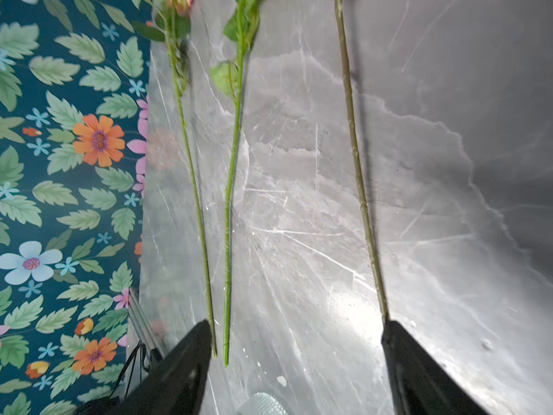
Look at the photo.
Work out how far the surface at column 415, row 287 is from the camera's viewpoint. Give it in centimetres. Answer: 14.0 cm
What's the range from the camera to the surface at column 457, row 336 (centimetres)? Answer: 12.5 cm
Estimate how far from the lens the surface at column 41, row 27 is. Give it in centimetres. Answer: 45.9 cm
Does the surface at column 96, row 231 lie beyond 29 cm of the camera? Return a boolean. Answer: True
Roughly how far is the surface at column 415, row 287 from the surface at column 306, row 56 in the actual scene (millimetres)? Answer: 188 mm
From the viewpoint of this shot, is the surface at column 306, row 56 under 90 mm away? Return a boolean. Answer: False
